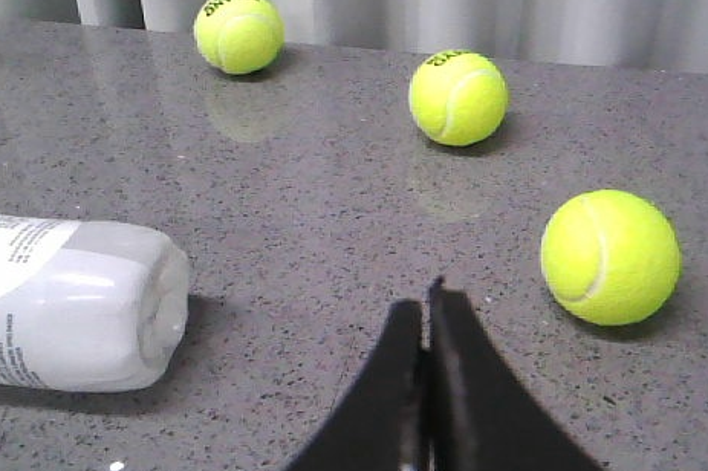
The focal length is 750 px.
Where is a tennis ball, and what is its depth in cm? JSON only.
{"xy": [610, 251], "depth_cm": 35.3}
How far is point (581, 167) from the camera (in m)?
0.51
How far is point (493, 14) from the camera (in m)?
0.67
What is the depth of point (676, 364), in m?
0.36
